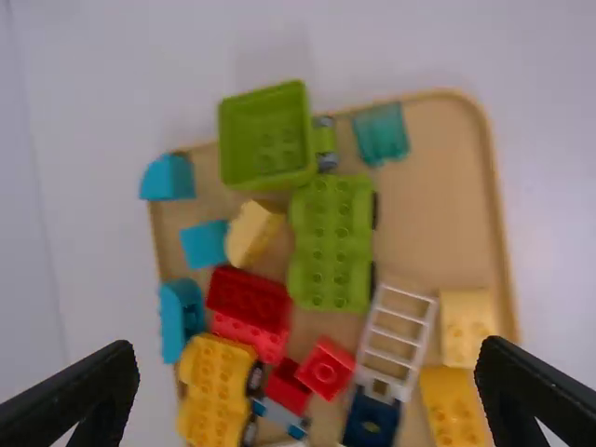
Which would survive longer if the image were gradually cropped from the left: the plain block near (467, 326) or the pale yellow block near (252, 234)?
A: the pale yellow block B: the plain block
Answer:
B
If the picture were gradually cropped from its left side, which of the lime box-shaped block near (265, 135) or the teal block near (382, 133) would survive longer?
A: the lime box-shaped block B: the teal block
Answer:
B
Setting something down next to the lime box-shaped block near (265, 135) but not between the teal block near (382, 133) and the lime box-shaped block near (265, 135), which side of the lime box-shaped block near (265, 135) should it go, left or right?
A: right B: left
Answer:
B
If the aim is to nudge the dark blue block near (372, 422) so it ends up further from the plain block near (467, 326), should the gripper contact the dark blue block near (372, 422) on its right or left side from the camera's perspective?
A: left B: right
Answer:
B
With scissors working up from the picture's bottom, which of the lime box-shaped block near (265, 135) or the red block near (247, 300) do they reach first?
A: the red block B: the lime box-shaped block
Answer:
A
